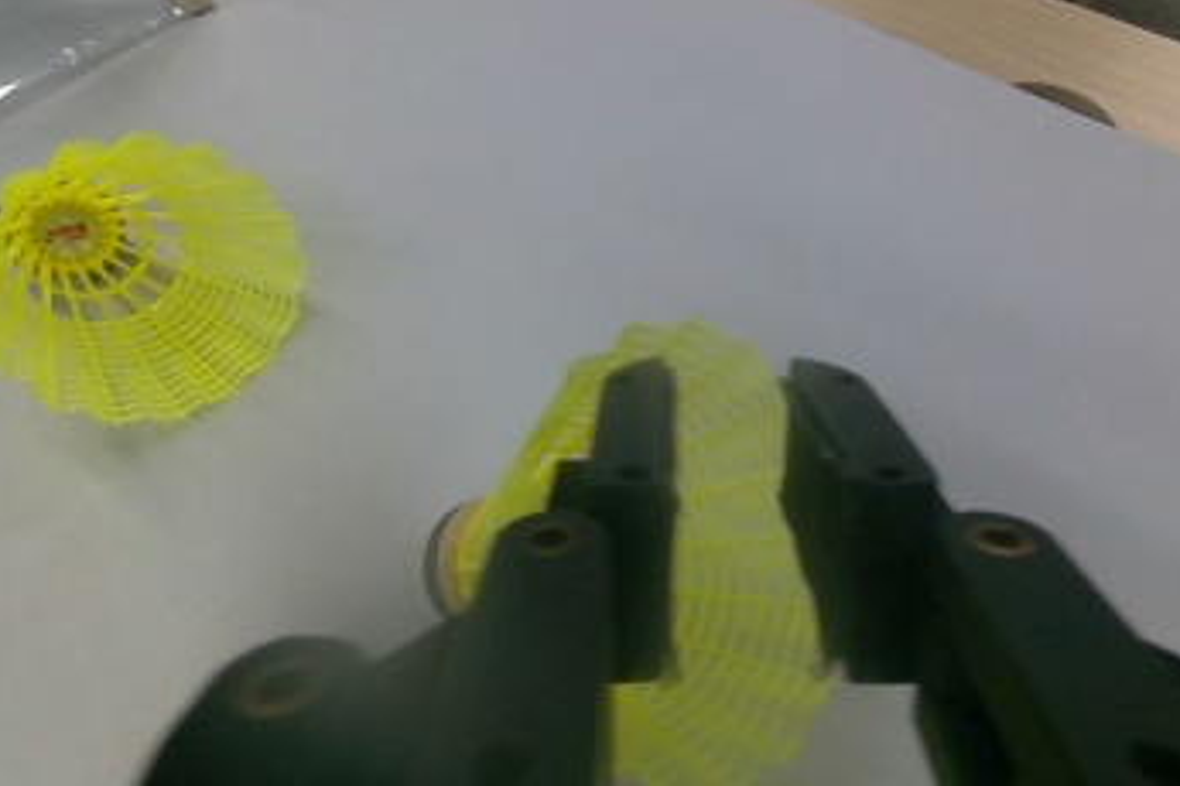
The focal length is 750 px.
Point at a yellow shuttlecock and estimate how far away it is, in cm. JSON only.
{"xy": [131, 299], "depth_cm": 19.2}
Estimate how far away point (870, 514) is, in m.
0.076
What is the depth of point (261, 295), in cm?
19.3
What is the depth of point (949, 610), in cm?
6.8
